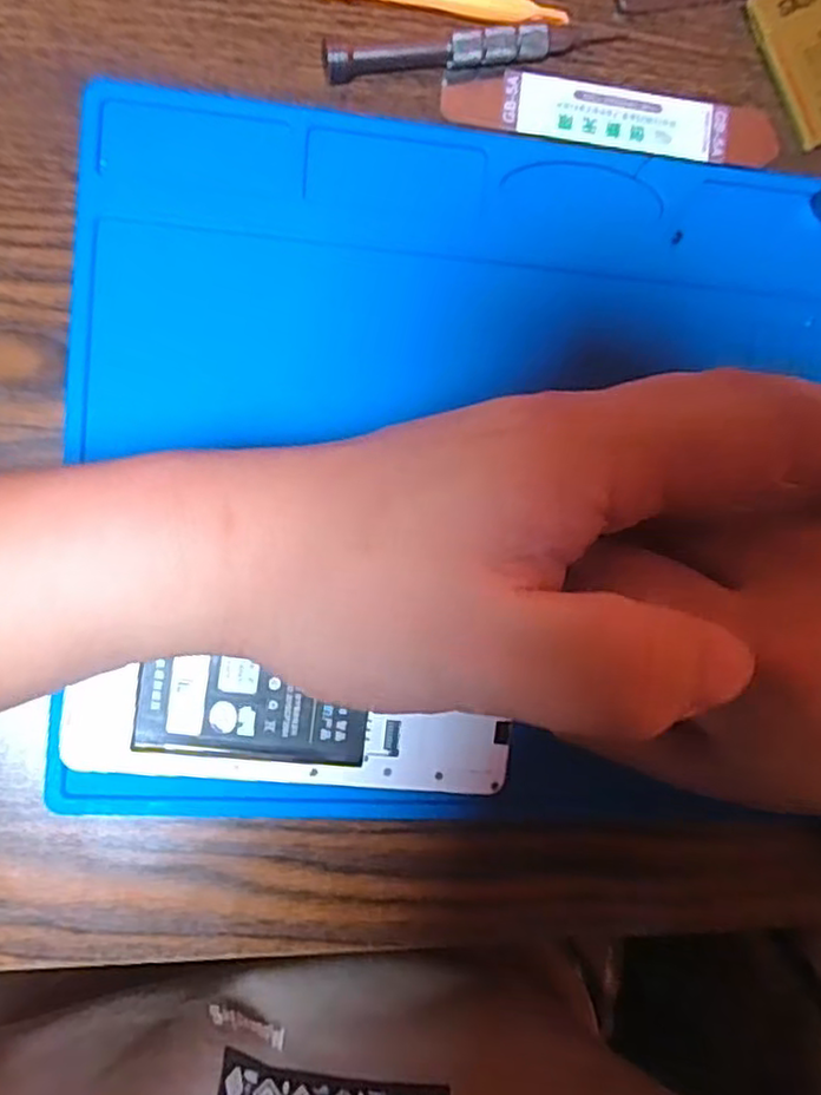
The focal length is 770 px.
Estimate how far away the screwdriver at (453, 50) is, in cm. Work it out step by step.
Edge pixels: (323, 66), (619, 35)
Actual span across the view ~ 9.8 cm
Span in the image = sqrt((619 - 323)**2 + (66 - 35)**2) = 298 px
Depth = focal length * actual span / span in the image = 770 * 9.8 / 298 = 25.3 cm
